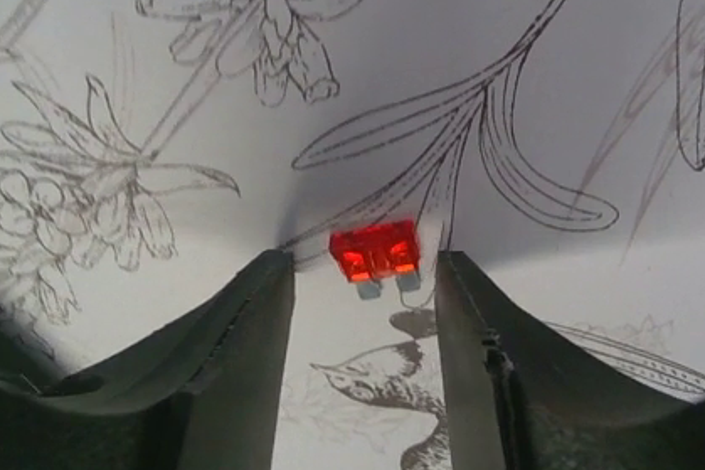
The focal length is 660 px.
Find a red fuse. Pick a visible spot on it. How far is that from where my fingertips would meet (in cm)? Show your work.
Where the fingertips would meet: at (346, 267), depth ≈ 14.9 cm
Red fuse: at (376, 251), depth ≈ 14.7 cm
Ahead = object depth - fingertip depth = 14.7 - 14.9 = -0.2 cm
Right of the fingertips ≈ 0.7 cm
Down from the fingertips ≈ -0.4 cm
Distance = sqrt(ahead^2 + right^2 + down^2) = sqrt((-0.2)^2 + 0.7^2 + (-0.4)^2) = 0.8 cm
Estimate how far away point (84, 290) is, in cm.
15.9
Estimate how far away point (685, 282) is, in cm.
15.1
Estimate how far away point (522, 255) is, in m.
0.149
